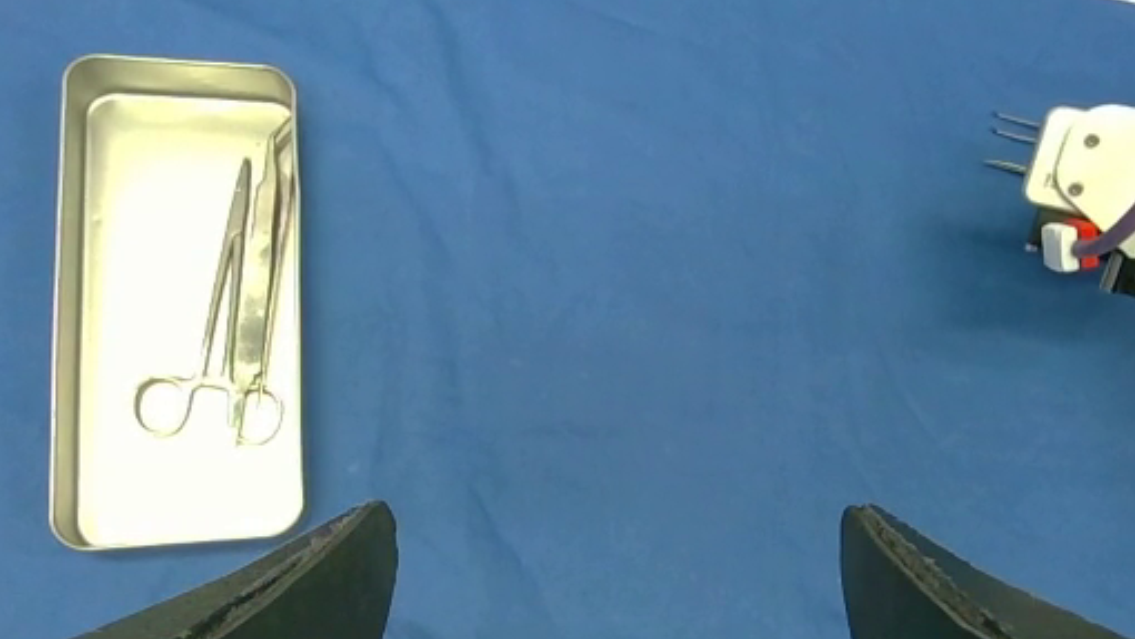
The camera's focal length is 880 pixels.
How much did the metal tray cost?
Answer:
Can't tell from the photo.
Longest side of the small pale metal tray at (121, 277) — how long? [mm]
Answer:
Roughly 210 millimetres.
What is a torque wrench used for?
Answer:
It tightens a bolt or nut to a chosen amount of turning force.
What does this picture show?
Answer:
It shows a shallow metal tray holding scissor-handled and other slender metal instruments on a blue cloth, with part of a white device at the right and dark gripper fingers at the bottom.
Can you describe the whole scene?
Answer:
A blue cloth with a few soft wrinkles covers nearly the whole view. On the left, a shiny metal tray holds a few slender metal instruments, at least one with ring handles. A white device with thin metal prongs pokes in from the right, and two dark gripper fingers reach in from the bottom corners.
